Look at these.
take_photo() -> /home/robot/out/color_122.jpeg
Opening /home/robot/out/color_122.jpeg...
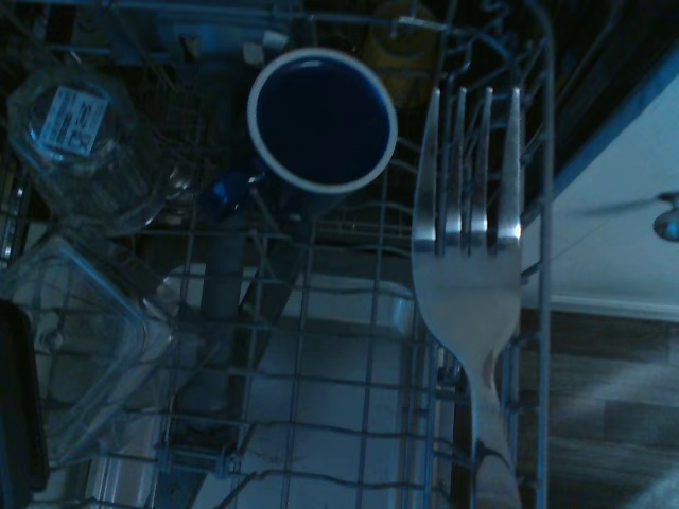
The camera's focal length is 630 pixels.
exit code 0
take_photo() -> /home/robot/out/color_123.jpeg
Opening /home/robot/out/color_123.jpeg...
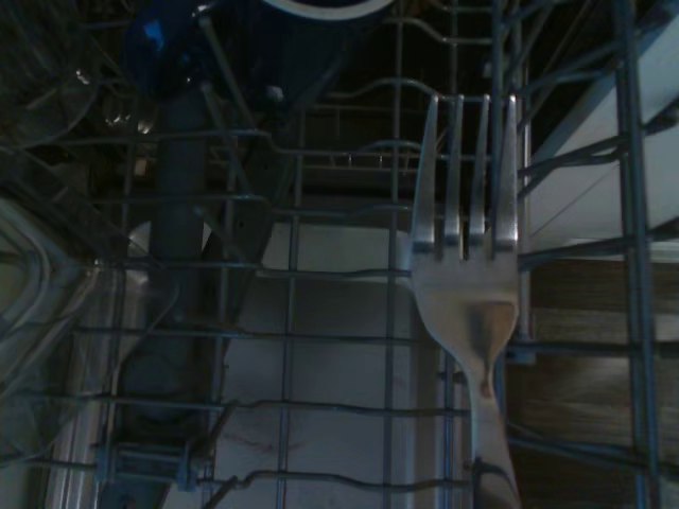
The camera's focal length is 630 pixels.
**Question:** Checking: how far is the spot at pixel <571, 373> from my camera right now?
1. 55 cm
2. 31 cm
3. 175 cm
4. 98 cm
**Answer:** 4.

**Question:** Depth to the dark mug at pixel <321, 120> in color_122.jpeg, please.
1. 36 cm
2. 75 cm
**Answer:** 1.

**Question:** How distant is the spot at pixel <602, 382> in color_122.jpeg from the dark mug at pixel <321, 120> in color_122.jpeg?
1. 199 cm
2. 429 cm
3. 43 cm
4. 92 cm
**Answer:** 4.

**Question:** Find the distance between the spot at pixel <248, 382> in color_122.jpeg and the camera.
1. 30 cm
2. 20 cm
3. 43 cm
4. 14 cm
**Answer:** 3.

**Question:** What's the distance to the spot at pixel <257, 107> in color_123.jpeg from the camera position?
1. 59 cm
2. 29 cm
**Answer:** 2.

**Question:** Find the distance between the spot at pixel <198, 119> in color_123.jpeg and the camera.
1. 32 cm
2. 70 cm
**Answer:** 1.

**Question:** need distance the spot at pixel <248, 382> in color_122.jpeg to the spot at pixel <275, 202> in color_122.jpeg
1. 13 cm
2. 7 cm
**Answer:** 1.

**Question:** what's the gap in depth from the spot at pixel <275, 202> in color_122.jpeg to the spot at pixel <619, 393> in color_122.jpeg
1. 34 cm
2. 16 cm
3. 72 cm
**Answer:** 3.

